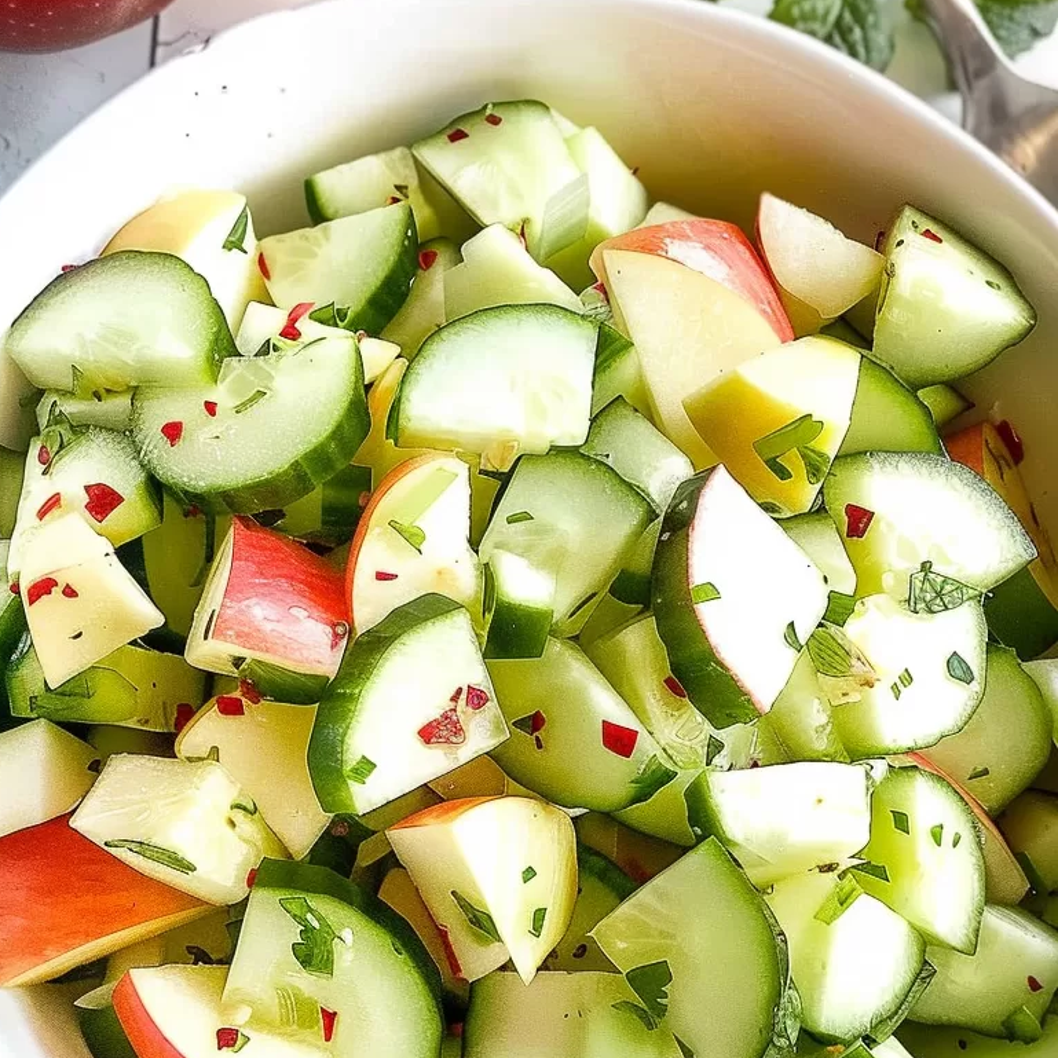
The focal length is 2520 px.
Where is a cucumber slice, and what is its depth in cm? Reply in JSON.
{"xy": [731, 597], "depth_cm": 38.8}
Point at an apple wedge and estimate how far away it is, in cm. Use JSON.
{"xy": [62, 903], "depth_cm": 41.0}
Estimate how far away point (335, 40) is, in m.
0.441
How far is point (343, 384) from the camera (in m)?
0.407
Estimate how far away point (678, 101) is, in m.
0.453
